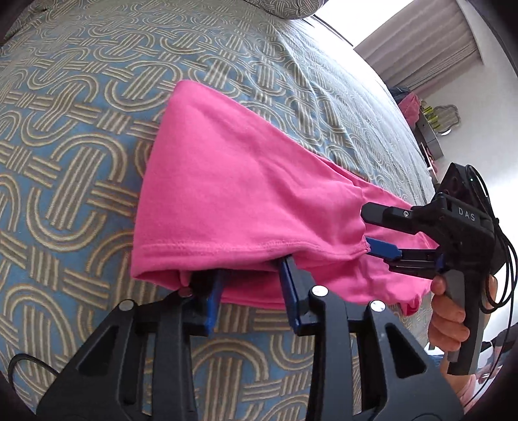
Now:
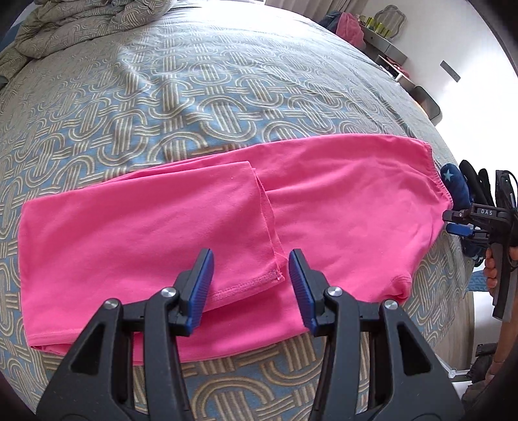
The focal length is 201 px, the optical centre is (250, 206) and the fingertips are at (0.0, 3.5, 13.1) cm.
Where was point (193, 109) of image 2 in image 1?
[348, 137]
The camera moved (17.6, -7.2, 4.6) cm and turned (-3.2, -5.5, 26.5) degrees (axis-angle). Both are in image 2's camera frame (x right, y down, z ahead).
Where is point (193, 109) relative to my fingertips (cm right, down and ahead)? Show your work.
In image 1: (348, 137)
Lens distortion: too large to triangulate
Depth by eye ≈ 21.2 cm
Right of the camera ≈ -6.8 cm
Down from the camera ≈ -11.5 cm
Offset = (right, down, depth) - fingertips = (-6.8, -11.5, 21.2) - (0.0, 3.5, 13.1) = (-6.8, -15.0, 8.1) cm
Is that point where the fingertips would close? no
